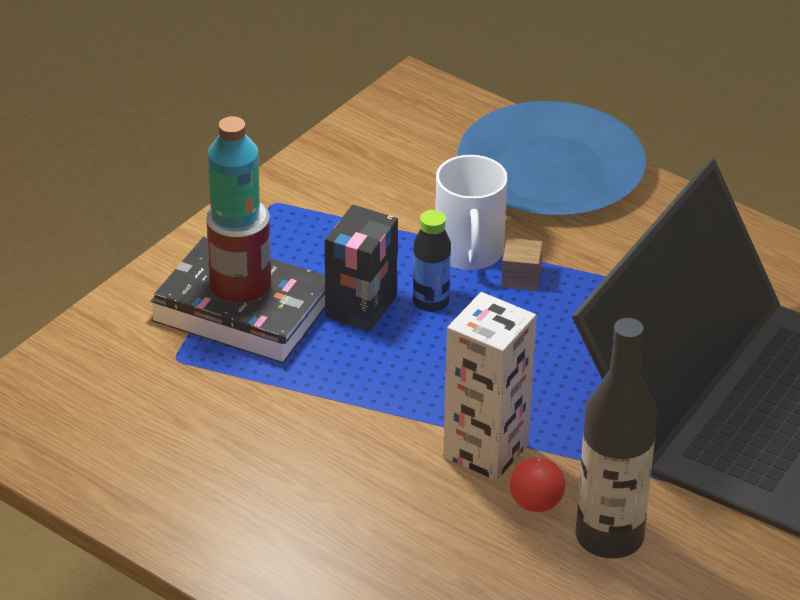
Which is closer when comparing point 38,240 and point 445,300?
point 445,300

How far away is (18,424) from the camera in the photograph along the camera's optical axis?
2.93 metres

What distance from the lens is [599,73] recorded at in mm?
4672

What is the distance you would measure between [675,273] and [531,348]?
0.23 meters

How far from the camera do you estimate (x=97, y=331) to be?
3.06 metres

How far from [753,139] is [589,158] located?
1262 millimetres

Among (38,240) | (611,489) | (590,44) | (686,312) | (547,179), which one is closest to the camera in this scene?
(611,489)

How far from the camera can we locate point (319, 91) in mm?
4620

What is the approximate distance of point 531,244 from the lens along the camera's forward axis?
10.234ft

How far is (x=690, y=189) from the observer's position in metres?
2.97

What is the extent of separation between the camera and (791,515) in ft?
9.23

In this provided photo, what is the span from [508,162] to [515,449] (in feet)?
1.83

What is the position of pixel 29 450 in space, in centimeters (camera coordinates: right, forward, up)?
(-42.2, 289.7, -17.1)

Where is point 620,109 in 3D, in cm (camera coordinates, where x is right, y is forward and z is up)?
(39.8, 458.7, 34.4)

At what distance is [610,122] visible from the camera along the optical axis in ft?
11.01

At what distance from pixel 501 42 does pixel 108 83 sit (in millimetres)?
735

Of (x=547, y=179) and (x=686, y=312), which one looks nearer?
(x=686, y=312)

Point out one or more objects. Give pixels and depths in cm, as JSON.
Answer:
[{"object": "cube", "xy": [521, 264], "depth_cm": 309.6}, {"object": "mug", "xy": [473, 209], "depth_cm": 308.7}]
